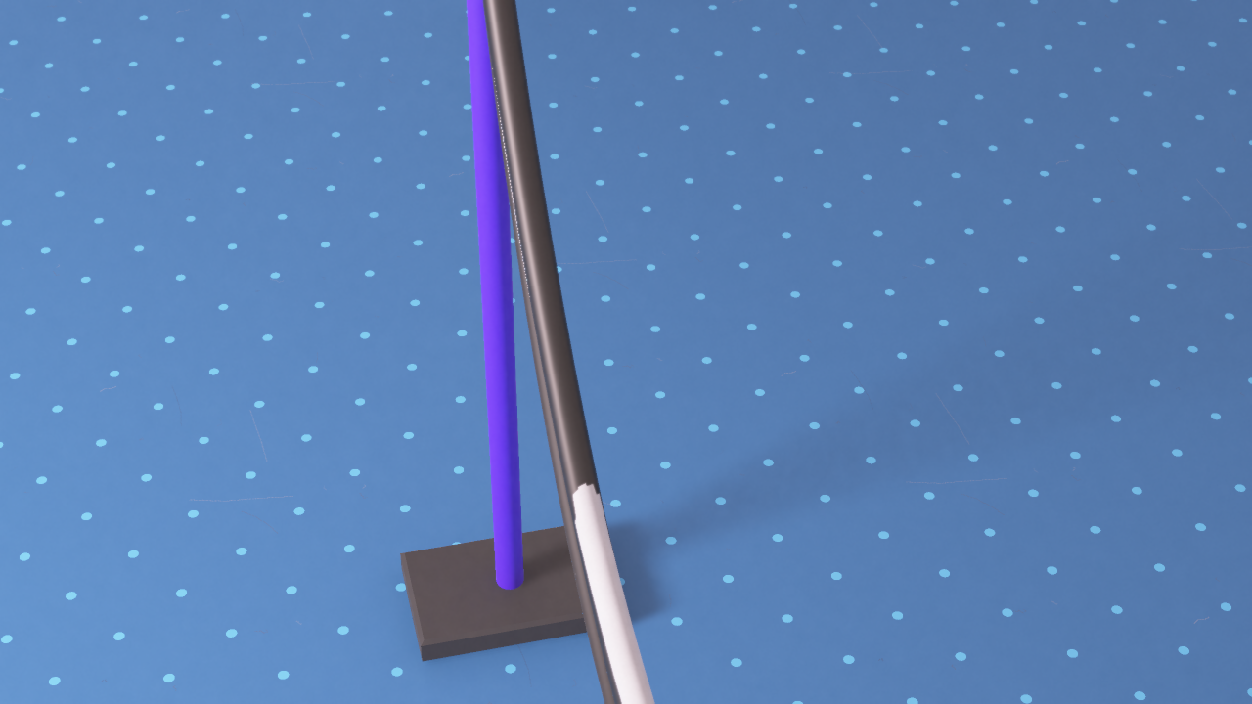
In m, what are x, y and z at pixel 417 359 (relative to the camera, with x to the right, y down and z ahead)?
(-0.116, 0.004, 1.235)

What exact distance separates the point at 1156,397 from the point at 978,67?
0.32 meters

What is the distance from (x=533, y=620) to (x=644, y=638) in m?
0.06

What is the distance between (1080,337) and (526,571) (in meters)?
0.36

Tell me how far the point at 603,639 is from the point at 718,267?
1.760 feet

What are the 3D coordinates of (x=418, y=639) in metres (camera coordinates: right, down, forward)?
(-0.100, 0.139, 1.075)

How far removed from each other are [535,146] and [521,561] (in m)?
0.31

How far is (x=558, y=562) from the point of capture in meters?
1.10

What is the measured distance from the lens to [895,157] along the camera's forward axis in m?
1.37

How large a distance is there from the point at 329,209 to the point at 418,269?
80 millimetres

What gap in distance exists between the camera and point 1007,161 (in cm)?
137.2

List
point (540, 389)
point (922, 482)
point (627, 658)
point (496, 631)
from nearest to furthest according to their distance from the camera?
point (627, 658)
point (540, 389)
point (496, 631)
point (922, 482)

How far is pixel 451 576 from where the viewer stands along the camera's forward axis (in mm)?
1094

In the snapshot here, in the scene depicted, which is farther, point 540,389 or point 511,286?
point 511,286

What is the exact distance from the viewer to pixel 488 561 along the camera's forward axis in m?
1.10

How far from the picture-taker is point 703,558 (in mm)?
1124

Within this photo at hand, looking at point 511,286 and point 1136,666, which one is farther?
point 1136,666

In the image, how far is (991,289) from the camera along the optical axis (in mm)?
1281

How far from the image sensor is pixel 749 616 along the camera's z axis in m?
1.10

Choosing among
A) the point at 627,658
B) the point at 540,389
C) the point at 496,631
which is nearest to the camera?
the point at 627,658

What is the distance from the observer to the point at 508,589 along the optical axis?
3.570 feet

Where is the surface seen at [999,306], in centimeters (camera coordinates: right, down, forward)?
(21.2, -2.6, 127.0)

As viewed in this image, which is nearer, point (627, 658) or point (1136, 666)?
point (627, 658)
